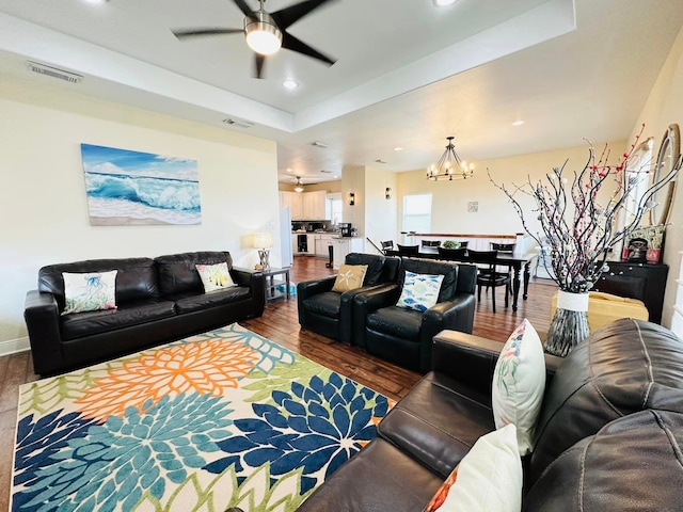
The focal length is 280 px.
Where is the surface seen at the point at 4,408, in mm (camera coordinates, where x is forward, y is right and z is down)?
(2043, -2452, 1108)

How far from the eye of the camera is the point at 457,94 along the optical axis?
3.12 meters

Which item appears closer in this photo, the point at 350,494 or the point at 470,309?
the point at 350,494

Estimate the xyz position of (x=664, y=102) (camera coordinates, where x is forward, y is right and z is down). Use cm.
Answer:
(265, 305, -145)

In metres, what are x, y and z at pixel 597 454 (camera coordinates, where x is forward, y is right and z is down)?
(0.52, 0.47, 0.37)

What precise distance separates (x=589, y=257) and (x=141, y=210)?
4.37 meters

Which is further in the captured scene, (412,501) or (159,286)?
(159,286)

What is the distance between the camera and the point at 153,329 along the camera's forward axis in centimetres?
294

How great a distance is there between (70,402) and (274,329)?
6.03ft

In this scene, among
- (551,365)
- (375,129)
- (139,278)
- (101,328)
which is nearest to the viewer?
(551,365)

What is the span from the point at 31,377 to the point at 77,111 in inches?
109

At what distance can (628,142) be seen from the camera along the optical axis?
4961 millimetres

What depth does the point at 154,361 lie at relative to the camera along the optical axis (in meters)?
2.70

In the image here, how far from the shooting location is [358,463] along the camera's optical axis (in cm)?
105

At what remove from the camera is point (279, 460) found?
62.3 inches

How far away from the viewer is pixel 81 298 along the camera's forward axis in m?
2.77

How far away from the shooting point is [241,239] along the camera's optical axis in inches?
182

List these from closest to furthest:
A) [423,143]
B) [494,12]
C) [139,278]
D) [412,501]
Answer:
[412,501]
[494,12]
[139,278]
[423,143]

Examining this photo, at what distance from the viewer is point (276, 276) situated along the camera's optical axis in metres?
5.80

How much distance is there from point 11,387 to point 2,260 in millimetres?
1377

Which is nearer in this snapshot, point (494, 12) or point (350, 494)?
point (350, 494)

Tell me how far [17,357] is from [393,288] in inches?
152

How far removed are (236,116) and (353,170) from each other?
4.00 meters
